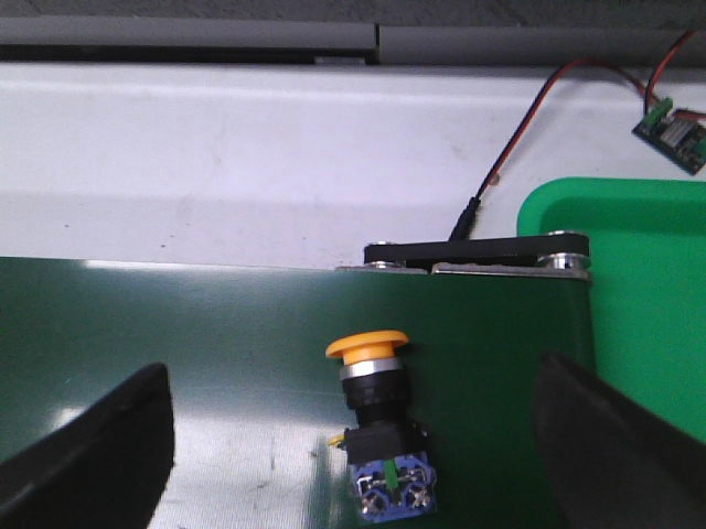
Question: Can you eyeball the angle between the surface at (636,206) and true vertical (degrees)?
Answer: 21°

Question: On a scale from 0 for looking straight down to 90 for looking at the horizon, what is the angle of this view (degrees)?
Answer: 20°

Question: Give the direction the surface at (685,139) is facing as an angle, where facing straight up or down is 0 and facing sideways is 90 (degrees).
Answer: 17°

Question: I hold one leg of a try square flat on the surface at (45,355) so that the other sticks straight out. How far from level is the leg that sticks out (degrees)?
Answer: 89°

